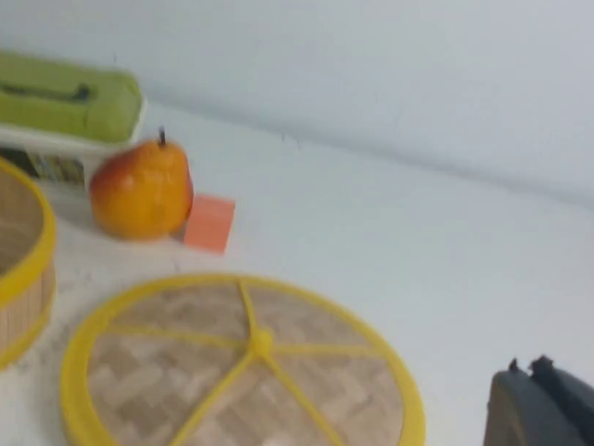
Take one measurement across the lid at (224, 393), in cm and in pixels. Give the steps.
True size ≈ 21.8 cm
Endpoints: (62, 393), (417, 393)
Apparent size = 417 - 62 = 355 px
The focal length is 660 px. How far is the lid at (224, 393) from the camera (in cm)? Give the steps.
Depth = focal length * true size / apparent size = 660 * 21.8 / 355 = 40.5 cm
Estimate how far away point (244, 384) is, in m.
0.383
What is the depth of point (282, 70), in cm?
75.0
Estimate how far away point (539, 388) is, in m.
0.107
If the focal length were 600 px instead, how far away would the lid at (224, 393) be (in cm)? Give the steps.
Depth = focal length * true size / apparent size = 600 * 21.8 / 355 = 36.8 cm
